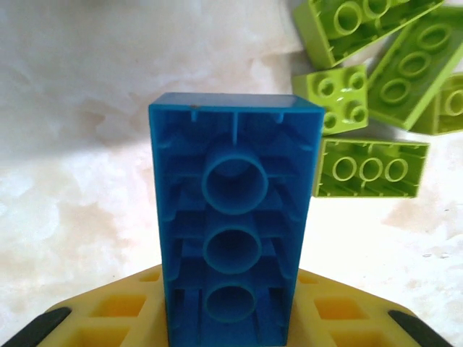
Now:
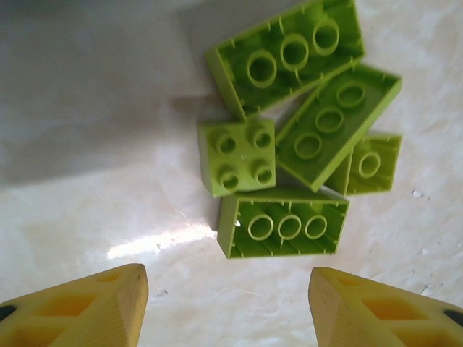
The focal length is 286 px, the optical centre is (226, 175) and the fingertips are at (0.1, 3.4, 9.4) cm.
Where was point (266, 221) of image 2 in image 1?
[349, 162]
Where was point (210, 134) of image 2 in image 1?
[311, 79]
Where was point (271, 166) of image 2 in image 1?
[364, 108]
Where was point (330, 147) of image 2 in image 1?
[418, 88]
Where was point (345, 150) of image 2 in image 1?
[432, 90]
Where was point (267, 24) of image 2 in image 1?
out of view
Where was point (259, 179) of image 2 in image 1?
[354, 119]
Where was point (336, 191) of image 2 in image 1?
[423, 133]
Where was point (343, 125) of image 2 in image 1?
[429, 66]
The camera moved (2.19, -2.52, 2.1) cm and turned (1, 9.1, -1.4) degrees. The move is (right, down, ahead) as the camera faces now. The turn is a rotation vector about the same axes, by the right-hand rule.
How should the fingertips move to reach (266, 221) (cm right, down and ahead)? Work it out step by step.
In image 1: (349, 162)
Lens distortion: small
Without the rotation = (349, 162) rotated by (-1, -9.1, 1.4) degrees = (298, 170)
Disparity in y = 170 - 221 = -51 px
Pixels from centre = 170 - 175 = -5 px
Depth = (focal length * move down - pixels from centre * move ahead) / disparity = (286 * (-2.52) - (-5) * 2.1) / (-51) = (-720.72 - (-10.5)) / (-51) = -710.22 / (-51) = 13.9 cm
Right of the camera = (x - centre x) * depth / focal length = (266 - 226) * 13.9 / 286 = 1.9 cm
Down from the camera = (y - centre y) * depth / focal length = (221 - 175) * 13.9 / 286 = 2.2 cm
From the fingertips = (right, down, depth) - fingertips = (1.9, 2.2, 13.9) - (0.1, 3.4, 9.4) = (1.8, -1.2, 4.5) cm
Would closing now pinch that exact spot? no
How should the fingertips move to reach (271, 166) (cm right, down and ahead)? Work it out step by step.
In image 1: (364, 108)
Lens distortion: small
Without the rotation = (364, 108) rotated by (-1, -9.1, 1.4) degrees = (313, 120)
Disparity in y = 120 - 166 = -46 px
Pixels from centre = 120 - 175 = -55 px
Depth = (focal length * move down - pixels from centre * move ahead) / disparity = (286 * (-2.52) - (-55) * 2.1) / (-46) = (-720.72 - (-115.5)) / (-46) = -605.22 / (-46) = 13.2 cm
Right of the camera = (x - centre x) * depth / focal length = (271 - 226) * 13.2 / 286 = 2.1 cm
Down from the camera = (y - centre y) * depth / focal length = (166 - 175) * 13.2 / 286 = -0.4 cm
From the fingertips = (right, down, depth) - fingertips = (2.1, -0.4, 13.2) - (0.1, 3.4, 9.4) = (2.0, -3.8, 3.8) cm
Would closing now pinch that exact spot? no
